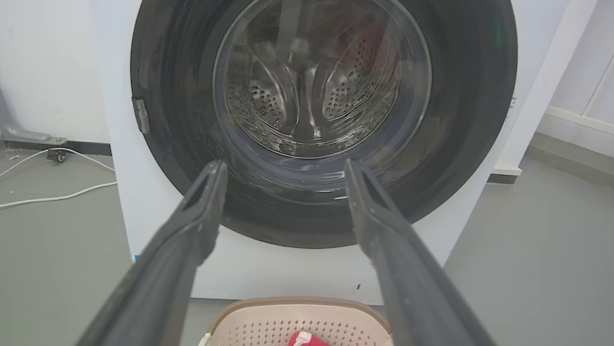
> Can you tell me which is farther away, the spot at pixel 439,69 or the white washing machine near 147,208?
Comparing the white washing machine near 147,208 and the spot at pixel 439,69, the more distant object is the white washing machine near 147,208.
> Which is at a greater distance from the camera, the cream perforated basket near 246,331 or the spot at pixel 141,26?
In terms of distance to the camera, between the cream perforated basket near 246,331 and the spot at pixel 141,26 the larger belongs to the cream perforated basket near 246,331.
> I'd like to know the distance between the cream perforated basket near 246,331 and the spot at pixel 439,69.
distance from the cream perforated basket near 246,331 to the spot at pixel 439,69 is roughly 512 mm
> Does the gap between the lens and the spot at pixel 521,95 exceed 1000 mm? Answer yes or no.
No
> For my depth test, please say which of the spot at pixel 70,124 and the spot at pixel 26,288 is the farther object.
Between the spot at pixel 70,124 and the spot at pixel 26,288, the object deeper in the scene is the spot at pixel 70,124.
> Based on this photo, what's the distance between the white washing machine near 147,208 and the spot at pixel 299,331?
Between the white washing machine near 147,208 and the spot at pixel 299,331, the distance is 339 mm.
